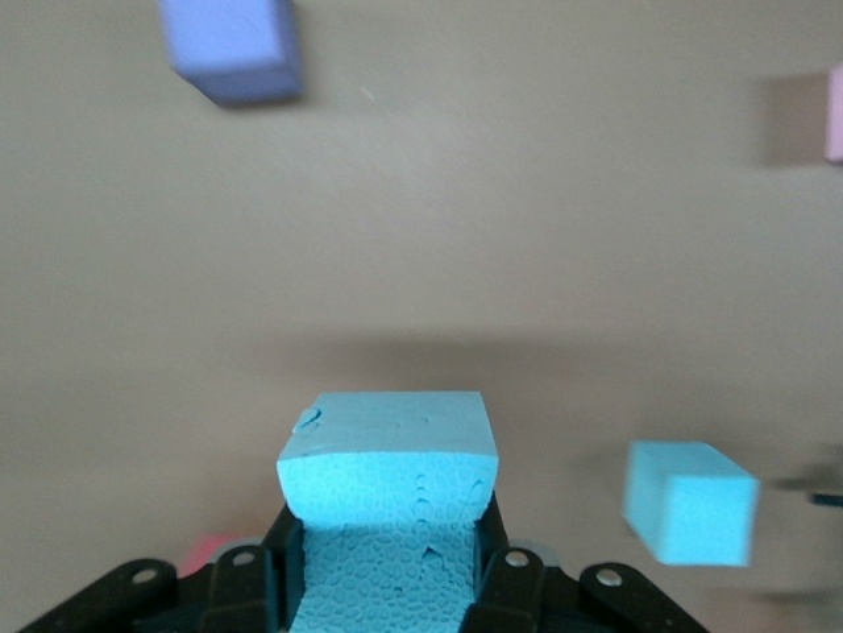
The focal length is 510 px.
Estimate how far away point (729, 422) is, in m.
0.38
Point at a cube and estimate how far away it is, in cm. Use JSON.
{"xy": [689, 499], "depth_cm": 32.8}
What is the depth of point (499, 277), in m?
0.36
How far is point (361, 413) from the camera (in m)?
0.17
